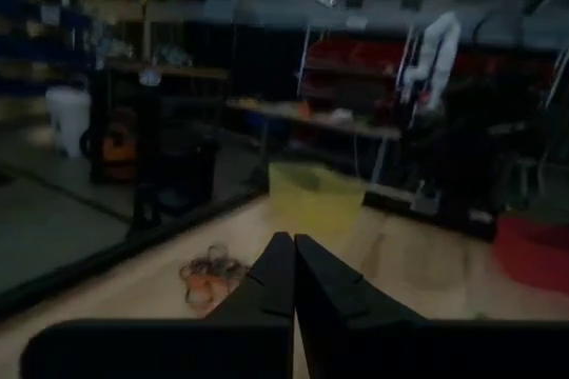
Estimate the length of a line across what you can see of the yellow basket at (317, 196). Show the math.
True span ≈ 18.4 cm
Edges: (269, 188), (359, 213)
Apparent span = √((359 − 269)² + (213 − 188)²) = 93 px
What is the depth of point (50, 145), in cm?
372.4
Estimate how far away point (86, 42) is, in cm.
366.2
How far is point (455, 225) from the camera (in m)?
0.656
